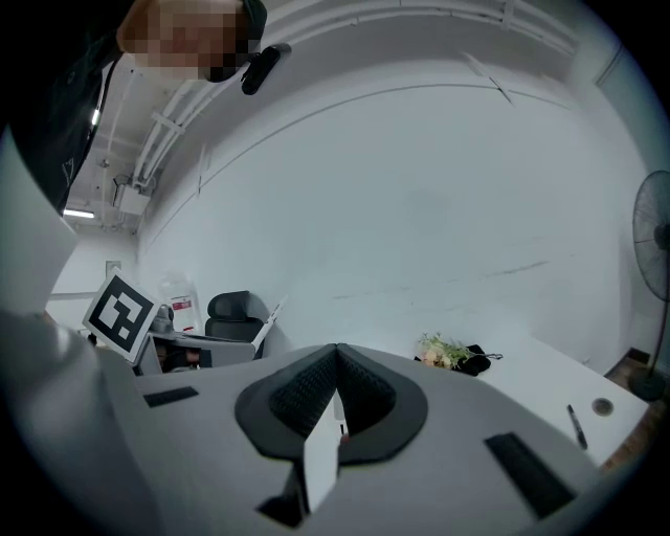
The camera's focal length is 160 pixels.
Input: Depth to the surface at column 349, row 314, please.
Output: 68.3 cm
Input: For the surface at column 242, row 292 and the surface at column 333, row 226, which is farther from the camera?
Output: the surface at column 242, row 292
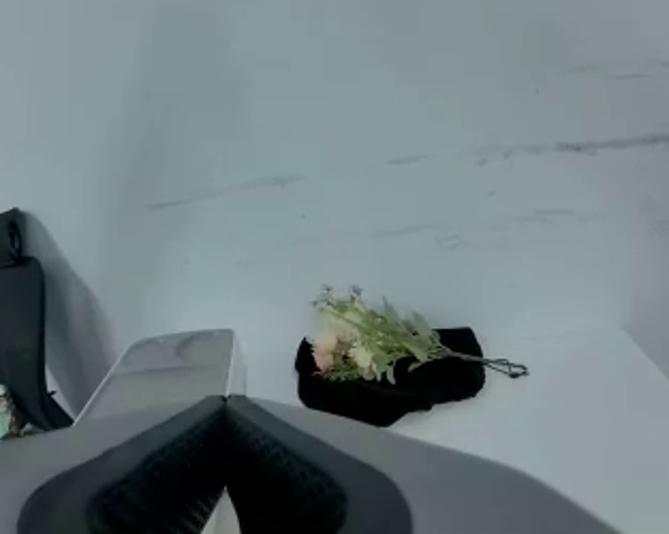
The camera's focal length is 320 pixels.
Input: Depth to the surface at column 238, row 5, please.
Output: 44.2 cm
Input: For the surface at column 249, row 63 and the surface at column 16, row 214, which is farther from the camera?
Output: the surface at column 16, row 214
